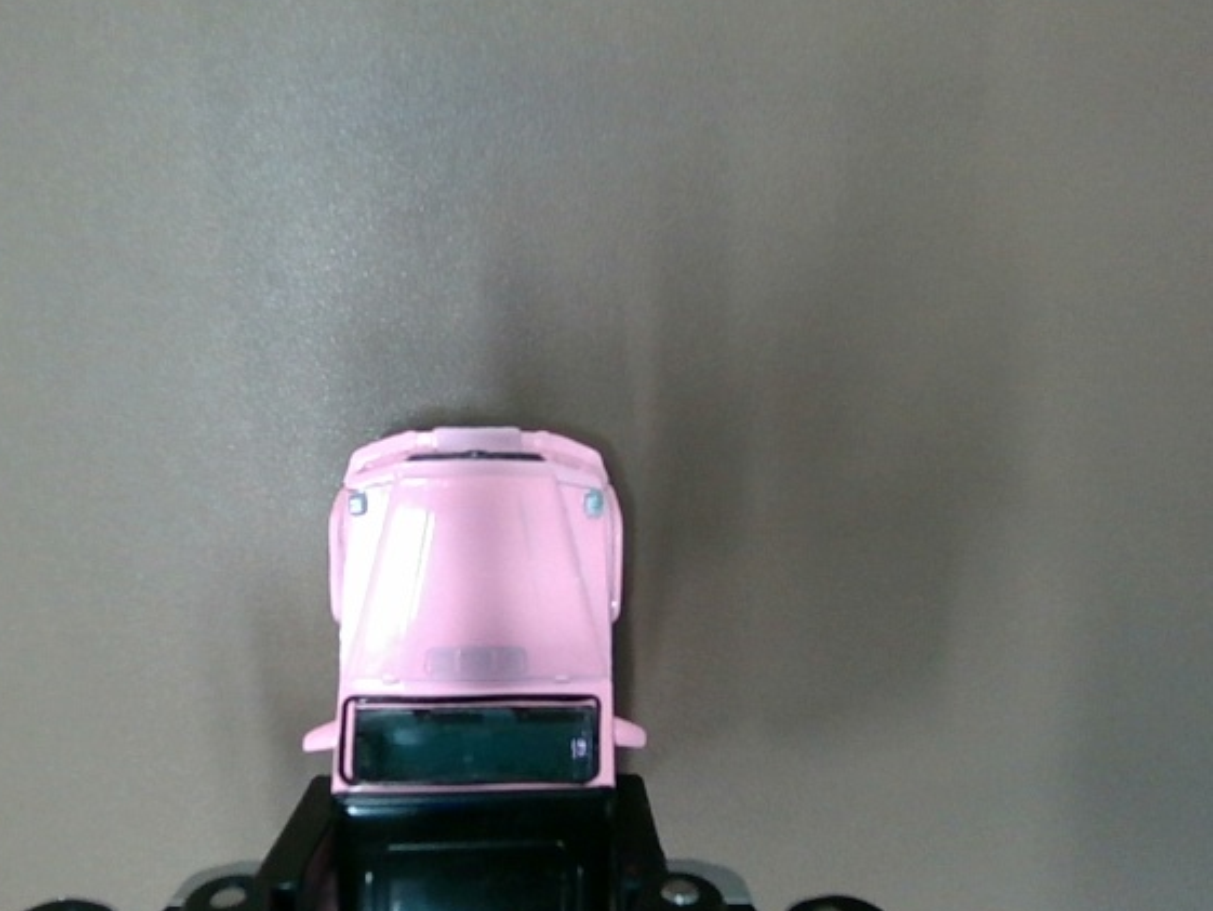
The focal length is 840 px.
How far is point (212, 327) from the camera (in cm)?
15.6
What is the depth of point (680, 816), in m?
0.176
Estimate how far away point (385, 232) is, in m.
0.153
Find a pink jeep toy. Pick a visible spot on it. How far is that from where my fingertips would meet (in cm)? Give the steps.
Where the fingertips would meet: at (475, 817), depth ≈ 16.4 cm
Pink jeep toy: at (474, 539), depth ≈ 14.0 cm
Forward = object depth - fingertip depth = 14.0 - 16.4 = -2.4 cm
Right of the fingertips ≈ 0.1 cm
Down from the fingertips ≈ -5.6 cm
Distance = sqrt(forward^2 + right^2 + down^2) = sqrt((-2.4)^2 + 0.1^2 + (-5.6)^2) = 6.1 cm
